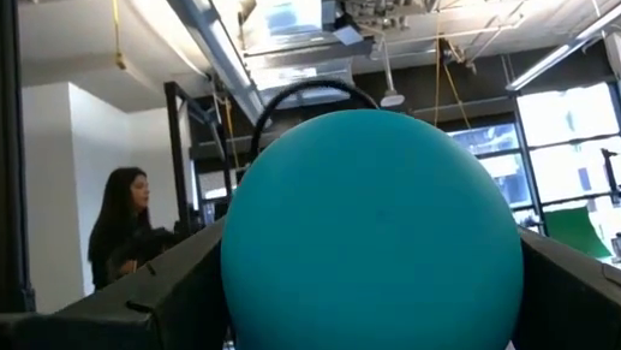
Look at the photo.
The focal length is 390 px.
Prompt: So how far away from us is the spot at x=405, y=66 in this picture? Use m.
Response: 4.17

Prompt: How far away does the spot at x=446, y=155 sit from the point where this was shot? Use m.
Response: 0.08

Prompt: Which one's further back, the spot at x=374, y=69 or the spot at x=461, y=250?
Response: spot at x=374, y=69

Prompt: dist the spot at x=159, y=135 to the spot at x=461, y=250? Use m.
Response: 4.05

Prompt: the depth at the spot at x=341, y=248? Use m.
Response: 0.07

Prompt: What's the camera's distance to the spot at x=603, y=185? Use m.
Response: 3.80

